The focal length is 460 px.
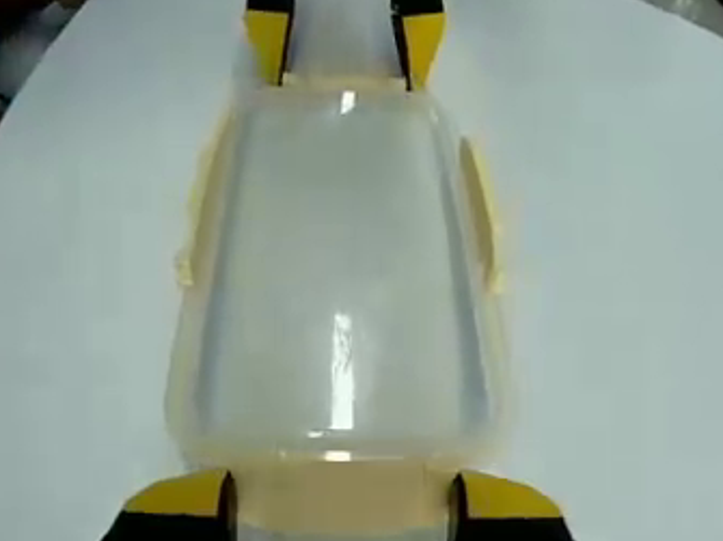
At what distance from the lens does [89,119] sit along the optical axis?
20.9 cm

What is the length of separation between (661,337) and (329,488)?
0.550 ft

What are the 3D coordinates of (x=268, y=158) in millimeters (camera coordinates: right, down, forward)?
(-41, -49, 193)

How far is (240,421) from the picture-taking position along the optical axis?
0.146m

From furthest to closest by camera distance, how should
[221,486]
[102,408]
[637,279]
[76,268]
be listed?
[637,279]
[76,268]
[102,408]
[221,486]

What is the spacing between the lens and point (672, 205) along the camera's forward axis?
224 millimetres

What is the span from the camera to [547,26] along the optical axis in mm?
300

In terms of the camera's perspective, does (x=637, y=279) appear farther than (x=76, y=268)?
Yes

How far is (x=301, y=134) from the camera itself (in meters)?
0.201

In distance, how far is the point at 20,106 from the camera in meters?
0.211

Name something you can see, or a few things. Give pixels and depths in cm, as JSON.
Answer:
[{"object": "side latch", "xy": [480, 212], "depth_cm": 18.7}]

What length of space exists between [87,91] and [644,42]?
453 mm

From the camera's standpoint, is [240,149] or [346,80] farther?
[346,80]

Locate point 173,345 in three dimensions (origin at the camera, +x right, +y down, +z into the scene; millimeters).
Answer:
(-67, 28, 152)

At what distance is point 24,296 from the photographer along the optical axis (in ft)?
0.522

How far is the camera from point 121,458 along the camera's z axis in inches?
5.38

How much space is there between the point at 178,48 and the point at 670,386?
32.8 centimetres

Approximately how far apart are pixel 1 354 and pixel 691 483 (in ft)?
1.008
